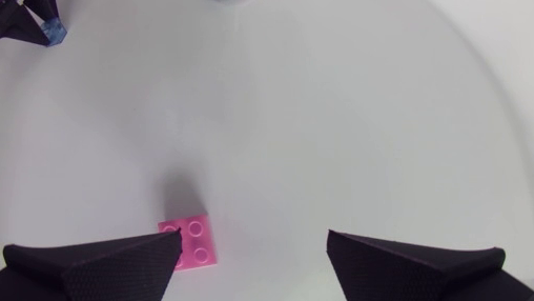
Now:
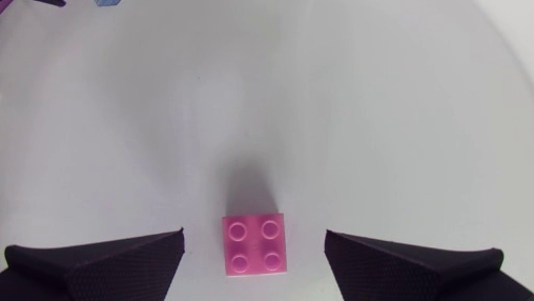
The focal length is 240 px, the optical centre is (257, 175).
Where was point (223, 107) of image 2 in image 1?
[155, 128]
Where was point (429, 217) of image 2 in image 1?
[363, 202]
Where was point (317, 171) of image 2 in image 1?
[240, 172]
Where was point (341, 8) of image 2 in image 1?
[263, 18]
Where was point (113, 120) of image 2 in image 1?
[69, 150]
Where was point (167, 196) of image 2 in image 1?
[116, 209]
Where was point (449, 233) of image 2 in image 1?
[390, 214]
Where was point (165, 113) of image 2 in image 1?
[109, 138]
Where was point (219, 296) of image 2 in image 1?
[168, 292]
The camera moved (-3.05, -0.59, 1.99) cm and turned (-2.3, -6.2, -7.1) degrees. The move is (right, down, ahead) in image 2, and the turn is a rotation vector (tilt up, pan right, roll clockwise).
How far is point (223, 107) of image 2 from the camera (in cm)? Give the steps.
Same point in image 1: (155, 128)
Lens distortion: too large to triangulate
Depth by eye: about 15.1 cm
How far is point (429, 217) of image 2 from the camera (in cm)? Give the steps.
Same point in image 1: (363, 202)
Lens distortion: too large to triangulate
Depth by eye: about 14.2 cm
